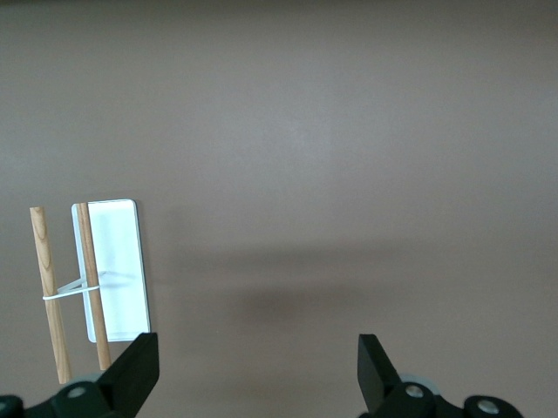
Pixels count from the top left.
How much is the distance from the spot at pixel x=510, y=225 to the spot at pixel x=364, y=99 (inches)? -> Around 12.1 inches.
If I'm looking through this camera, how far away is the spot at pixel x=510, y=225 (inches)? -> Roughly 21.0 inches from the viewpoint.
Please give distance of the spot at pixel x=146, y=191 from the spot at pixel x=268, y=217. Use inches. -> ~8.1 inches
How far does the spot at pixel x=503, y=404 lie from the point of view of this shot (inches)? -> The camera is 3.7 inches from the spot at pixel x=503, y=404.
